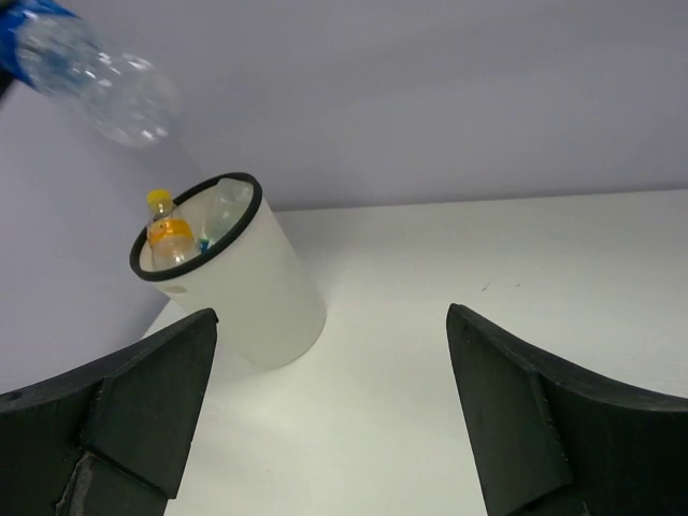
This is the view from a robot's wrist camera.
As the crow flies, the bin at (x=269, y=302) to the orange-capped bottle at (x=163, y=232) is 163 mm.
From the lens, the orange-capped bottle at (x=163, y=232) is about 548 mm away.
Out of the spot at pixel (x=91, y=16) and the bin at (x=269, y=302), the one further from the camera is the spot at pixel (x=91, y=16).
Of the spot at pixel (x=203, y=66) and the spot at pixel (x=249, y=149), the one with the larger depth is the spot at pixel (x=249, y=149).
